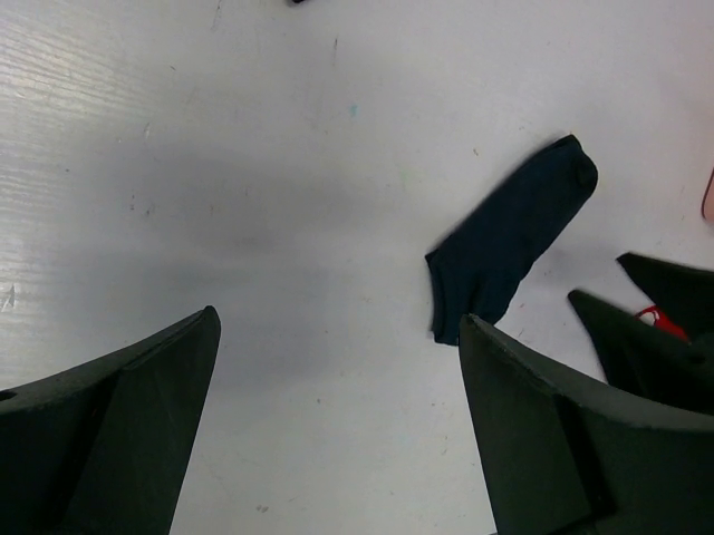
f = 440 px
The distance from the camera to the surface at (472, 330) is 13.4 cm.
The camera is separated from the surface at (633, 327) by 23.4 cm.
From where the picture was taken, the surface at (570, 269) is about 40.6 cm away.
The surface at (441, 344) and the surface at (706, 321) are 16.9 cm apart.
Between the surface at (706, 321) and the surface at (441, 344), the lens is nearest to the surface at (706, 321).
